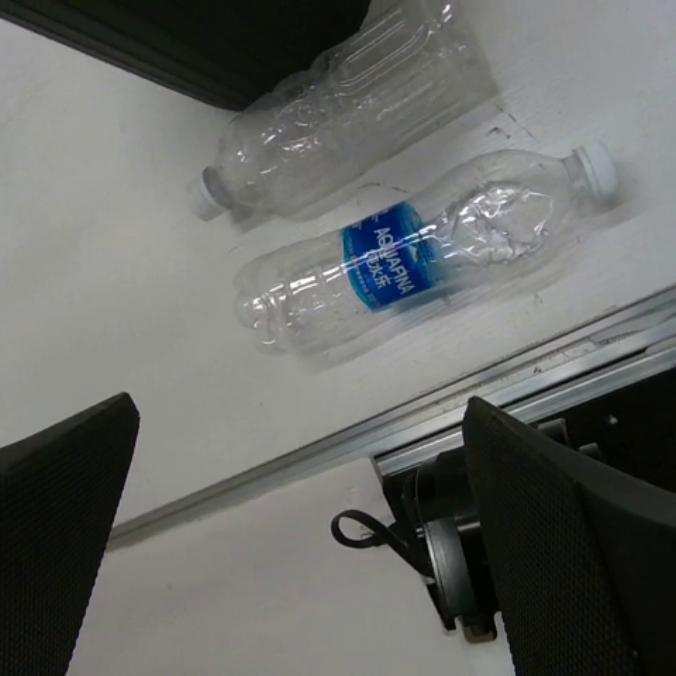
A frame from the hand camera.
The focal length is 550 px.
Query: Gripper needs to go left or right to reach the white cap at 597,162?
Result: right
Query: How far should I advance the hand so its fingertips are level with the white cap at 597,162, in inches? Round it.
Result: 7 inches
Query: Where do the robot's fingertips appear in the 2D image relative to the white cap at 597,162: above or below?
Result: below
